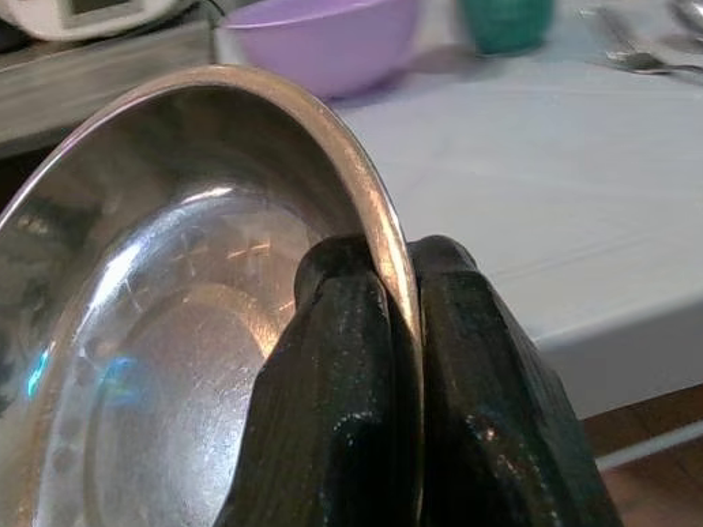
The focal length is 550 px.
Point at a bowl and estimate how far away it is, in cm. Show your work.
Pixel: (337, 38)
Edges: (245, 58), (415, 24)
Size in pixels = √((415 − 245)² + (58 − 24)²) = 173 px
Actual size ≈ 11.1 cm
Depth = focal length × actual size / size in pixels = 550 × 11.1 / 173 = 35.3 cm
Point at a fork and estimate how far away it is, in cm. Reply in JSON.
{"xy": [627, 53], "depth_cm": 31.8}
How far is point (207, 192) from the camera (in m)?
0.161
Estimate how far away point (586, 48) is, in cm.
35.7
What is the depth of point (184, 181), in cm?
16.2
